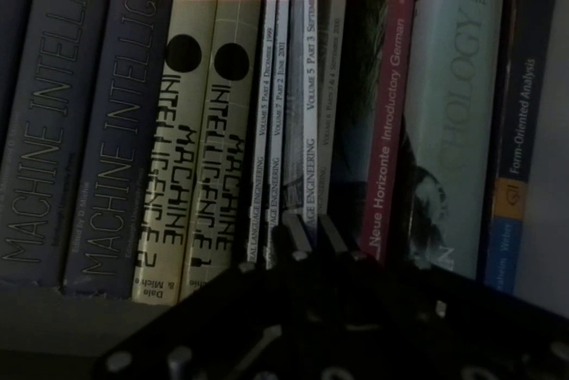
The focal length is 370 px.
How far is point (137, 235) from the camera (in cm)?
22.5
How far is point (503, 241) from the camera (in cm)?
23.3
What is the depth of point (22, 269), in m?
0.206
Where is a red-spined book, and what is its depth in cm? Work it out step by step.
Position in the image: (389, 137)
Edge pixels: (373, 129), (400, 132)
Size in pixels = √((400 - 373)² + (132 - 129)²) = 27 px
Physical size ≈ 1.5 cm
Depth = focal length × physical size / size in pixels = 370 × 1.5 / 27 = 20.6 cm
